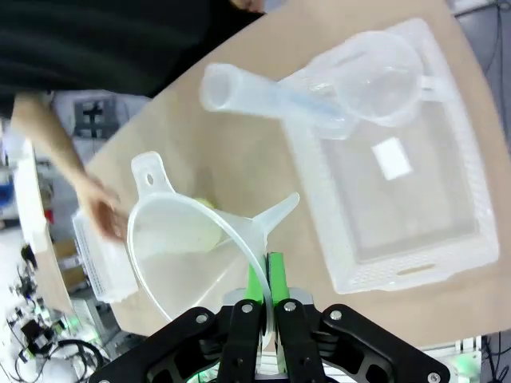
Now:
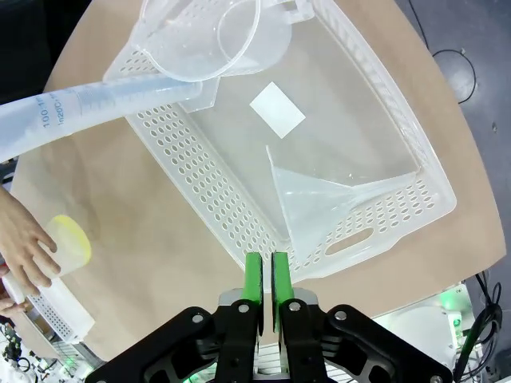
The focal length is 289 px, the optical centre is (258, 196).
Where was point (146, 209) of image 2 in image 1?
[250, 203]
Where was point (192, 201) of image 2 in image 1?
[312, 203]
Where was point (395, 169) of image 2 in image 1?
[461, 227]
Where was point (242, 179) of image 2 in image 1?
[345, 202]
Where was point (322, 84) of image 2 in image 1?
[427, 150]
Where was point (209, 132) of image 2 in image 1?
[332, 159]
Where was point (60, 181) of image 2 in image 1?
[171, 154]
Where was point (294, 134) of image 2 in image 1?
[397, 180]
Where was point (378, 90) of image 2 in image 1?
[465, 165]
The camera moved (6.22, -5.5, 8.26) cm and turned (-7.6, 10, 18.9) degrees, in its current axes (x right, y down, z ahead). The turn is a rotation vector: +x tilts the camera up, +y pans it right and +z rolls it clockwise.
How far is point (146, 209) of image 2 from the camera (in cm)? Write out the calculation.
In image 1: (250, 203)
Lens distortion: too large to triangulate
Depth by eye ≈ 41.1 cm
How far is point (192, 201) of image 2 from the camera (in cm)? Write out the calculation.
In image 1: (312, 203)
Lens distortion: small
With the camera's turn undone = (312, 203) rotated by (7.6, -10, -18.9) degrees = (255, 156)
Disparity in x = 255 - 192 = 63 px
Pixels from centre = 255 - 258 = -3 px
Depth = (focal length * move right - pixels from centre * move ahead) / disparity = (289 * 6.22 - (-3) * 8.26) / 63 = (1797.58 - (-24.78)) / 63 = 1822.36 / 63 = 28.9 cm
